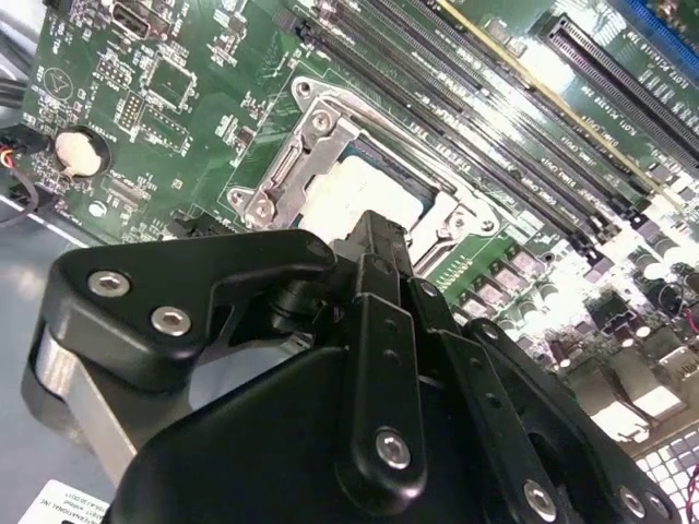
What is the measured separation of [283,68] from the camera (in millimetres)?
165

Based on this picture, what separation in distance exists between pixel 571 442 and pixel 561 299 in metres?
0.12

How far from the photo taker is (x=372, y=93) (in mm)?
165

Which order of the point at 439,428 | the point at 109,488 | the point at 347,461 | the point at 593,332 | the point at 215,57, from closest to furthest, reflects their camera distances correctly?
the point at 347,461
the point at 439,428
the point at 109,488
the point at 215,57
the point at 593,332

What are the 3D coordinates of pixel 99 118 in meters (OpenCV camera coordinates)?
(-0.106, -0.060, 0.183)

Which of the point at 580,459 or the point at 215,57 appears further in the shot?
the point at 215,57

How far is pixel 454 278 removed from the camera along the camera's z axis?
20.2cm

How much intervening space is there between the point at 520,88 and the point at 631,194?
0.06 m

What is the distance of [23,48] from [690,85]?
0.27m

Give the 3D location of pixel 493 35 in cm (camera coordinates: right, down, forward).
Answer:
(5.1, -7.9, 15.1)

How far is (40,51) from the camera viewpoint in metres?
0.17

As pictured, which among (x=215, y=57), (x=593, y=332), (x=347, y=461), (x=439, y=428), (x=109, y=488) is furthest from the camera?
(x=593, y=332)

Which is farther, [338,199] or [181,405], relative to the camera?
[338,199]

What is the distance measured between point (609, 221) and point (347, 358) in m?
0.14

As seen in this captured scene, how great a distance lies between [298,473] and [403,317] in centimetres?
4.5

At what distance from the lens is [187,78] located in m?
0.17

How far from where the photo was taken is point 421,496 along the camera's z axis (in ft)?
0.21

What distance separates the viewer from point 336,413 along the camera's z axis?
0.07 m

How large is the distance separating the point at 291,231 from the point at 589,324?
16.6cm

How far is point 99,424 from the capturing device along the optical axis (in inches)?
2.61

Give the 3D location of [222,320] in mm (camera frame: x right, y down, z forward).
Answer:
(-27, 13, 94)

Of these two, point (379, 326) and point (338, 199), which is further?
point (338, 199)

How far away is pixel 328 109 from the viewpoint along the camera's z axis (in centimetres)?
16.6
